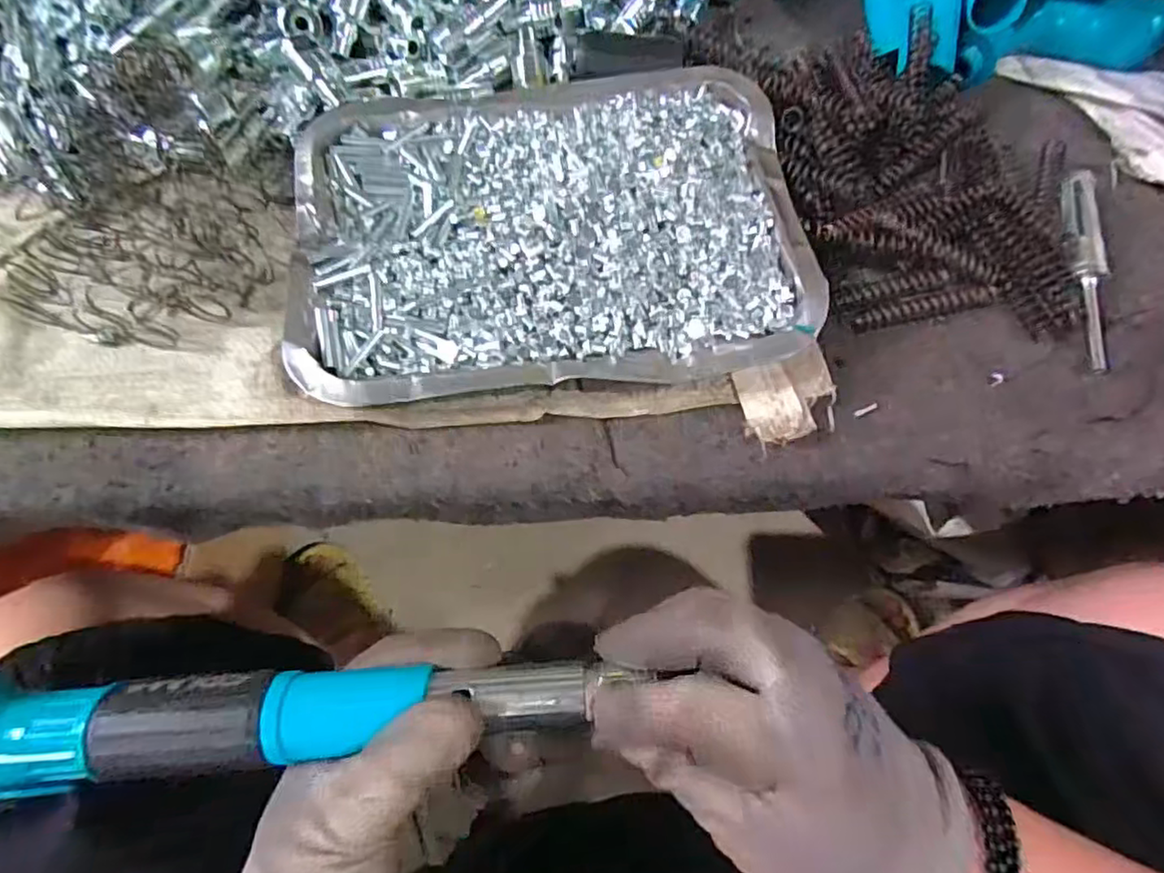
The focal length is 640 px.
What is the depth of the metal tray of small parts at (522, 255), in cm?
32.3
